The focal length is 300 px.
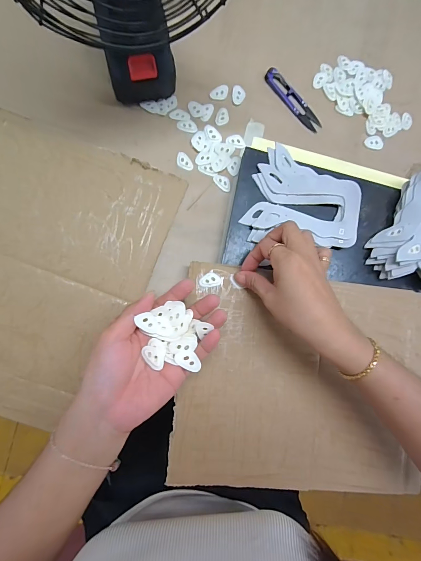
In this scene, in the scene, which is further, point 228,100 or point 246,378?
point 228,100

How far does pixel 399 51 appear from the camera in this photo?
0.436 meters

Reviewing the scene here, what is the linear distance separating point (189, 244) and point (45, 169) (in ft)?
0.634

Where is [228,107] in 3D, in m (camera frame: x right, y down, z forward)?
(0.024, -0.226, 0.394)

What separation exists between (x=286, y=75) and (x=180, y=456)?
496 mm

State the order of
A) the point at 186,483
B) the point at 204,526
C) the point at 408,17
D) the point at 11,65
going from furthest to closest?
1. the point at 408,17
2. the point at 11,65
3. the point at 186,483
4. the point at 204,526

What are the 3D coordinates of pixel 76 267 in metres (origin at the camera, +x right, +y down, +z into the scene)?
(-0.157, -0.015, 0.352)

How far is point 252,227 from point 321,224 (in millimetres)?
83

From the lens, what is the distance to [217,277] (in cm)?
35.0

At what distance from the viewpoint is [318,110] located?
408mm

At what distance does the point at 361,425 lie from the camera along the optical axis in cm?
35.3

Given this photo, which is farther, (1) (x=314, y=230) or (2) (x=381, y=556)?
(2) (x=381, y=556)

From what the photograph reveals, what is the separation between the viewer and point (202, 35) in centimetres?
39.6

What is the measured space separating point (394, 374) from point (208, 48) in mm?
442

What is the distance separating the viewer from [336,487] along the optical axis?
1.159ft

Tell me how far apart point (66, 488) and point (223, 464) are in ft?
0.525

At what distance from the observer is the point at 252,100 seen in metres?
0.397

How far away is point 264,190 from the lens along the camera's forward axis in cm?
36.4

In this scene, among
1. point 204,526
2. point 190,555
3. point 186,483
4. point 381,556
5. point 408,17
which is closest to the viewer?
point 190,555

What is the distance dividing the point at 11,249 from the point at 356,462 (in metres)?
0.470

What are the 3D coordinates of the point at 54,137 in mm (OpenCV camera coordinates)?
(-189, -173, 365)

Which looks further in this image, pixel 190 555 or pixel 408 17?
pixel 408 17

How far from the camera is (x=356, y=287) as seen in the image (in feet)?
1.205
